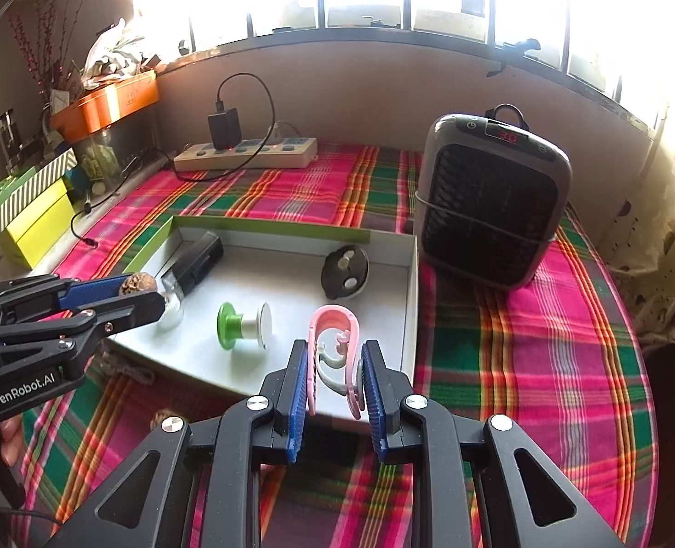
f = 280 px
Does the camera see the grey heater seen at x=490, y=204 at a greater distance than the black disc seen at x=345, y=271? no
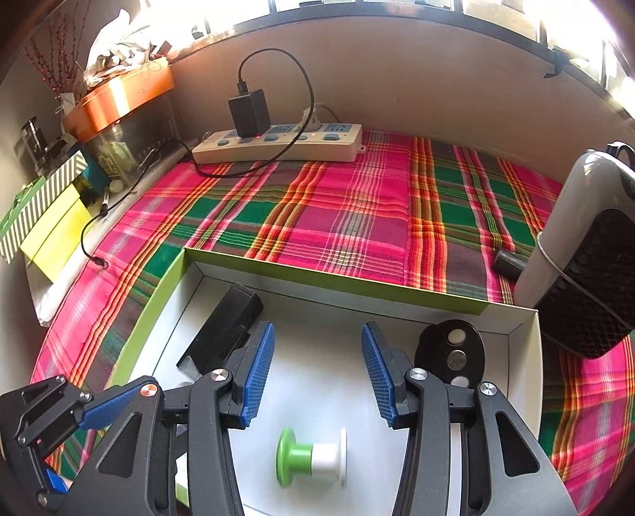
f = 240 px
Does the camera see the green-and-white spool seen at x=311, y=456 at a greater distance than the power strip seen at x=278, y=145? no
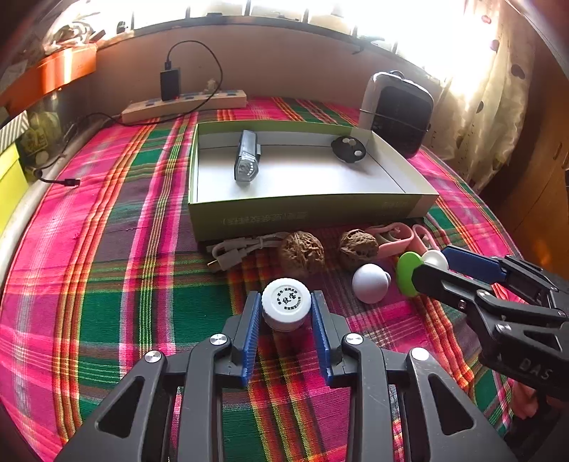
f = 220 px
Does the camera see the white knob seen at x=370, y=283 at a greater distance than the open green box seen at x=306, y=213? no
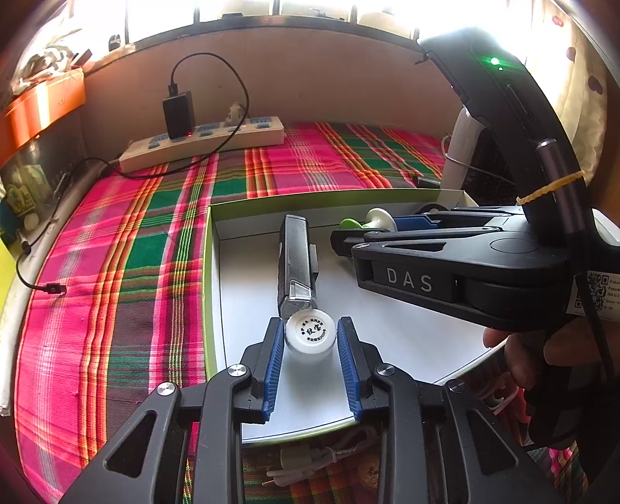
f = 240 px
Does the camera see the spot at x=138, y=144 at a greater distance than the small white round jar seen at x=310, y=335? yes
